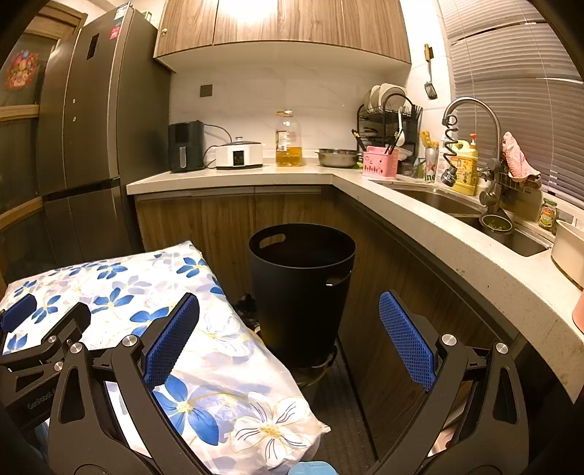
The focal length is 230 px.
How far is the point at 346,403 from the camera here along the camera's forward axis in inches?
26.08

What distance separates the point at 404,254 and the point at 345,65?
1.387m

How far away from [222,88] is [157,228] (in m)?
0.996

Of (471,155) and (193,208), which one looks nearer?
(471,155)

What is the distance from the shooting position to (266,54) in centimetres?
102.6

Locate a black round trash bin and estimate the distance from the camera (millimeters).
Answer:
(302, 292), 373 millimeters

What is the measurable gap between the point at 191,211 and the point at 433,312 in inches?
38.13

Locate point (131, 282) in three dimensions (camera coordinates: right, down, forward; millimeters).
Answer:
(-351, 111, 396)

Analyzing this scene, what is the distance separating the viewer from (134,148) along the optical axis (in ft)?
2.861

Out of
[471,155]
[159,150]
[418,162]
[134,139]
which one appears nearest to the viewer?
[471,155]

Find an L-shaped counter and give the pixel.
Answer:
[420, 204]

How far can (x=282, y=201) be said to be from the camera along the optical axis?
0.968 metres

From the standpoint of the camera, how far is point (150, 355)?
60mm

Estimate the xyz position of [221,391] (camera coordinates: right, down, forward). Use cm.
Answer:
(-8.2, 19.2, 20.8)

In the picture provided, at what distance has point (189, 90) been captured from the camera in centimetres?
117.8

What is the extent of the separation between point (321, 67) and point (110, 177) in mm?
1416

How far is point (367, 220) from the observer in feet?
2.123

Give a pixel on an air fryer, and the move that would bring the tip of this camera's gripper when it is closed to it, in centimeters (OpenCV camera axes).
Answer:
(185, 146), offset (-59.2, -52.7, 97.4)

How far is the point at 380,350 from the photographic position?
53.4cm

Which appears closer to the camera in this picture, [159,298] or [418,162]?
[159,298]
